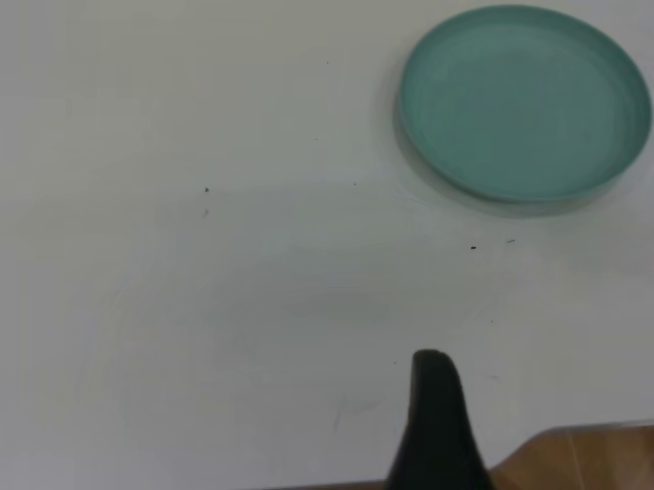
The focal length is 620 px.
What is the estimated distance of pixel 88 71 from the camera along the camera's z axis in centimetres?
54.6

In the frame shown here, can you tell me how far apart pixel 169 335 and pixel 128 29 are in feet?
0.971

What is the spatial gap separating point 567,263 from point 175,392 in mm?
291

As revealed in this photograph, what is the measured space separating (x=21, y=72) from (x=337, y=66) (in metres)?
0.273

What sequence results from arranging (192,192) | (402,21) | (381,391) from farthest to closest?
1. (402,21)
2. (192,192)
3. (381,391)

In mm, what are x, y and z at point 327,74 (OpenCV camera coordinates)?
(-6, -154, 541)

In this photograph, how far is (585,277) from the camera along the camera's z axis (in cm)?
45.3

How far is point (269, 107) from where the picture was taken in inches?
20.74

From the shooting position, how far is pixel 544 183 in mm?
488

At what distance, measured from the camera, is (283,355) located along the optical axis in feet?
1.415

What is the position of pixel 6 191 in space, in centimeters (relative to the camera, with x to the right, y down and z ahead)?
(-25.6, -4.8, 49.4)

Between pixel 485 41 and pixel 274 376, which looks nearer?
pixel 274 376

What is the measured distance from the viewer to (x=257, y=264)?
1.518ft

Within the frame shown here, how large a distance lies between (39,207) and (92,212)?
42 millimetres

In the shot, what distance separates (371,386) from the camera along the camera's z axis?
42.1cm

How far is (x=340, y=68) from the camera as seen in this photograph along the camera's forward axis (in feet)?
1.781

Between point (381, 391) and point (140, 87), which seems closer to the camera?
point (381, 391)

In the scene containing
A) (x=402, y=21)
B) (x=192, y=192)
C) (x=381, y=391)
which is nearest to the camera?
(x=381, y=391)

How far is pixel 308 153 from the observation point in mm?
506

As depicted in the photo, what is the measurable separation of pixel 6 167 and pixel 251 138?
0.195 m

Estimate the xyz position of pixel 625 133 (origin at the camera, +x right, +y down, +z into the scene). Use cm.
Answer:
(23.3, -9.5, 50.4)

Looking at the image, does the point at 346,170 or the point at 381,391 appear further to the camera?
the point at 346,170

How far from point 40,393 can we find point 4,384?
0.026 m
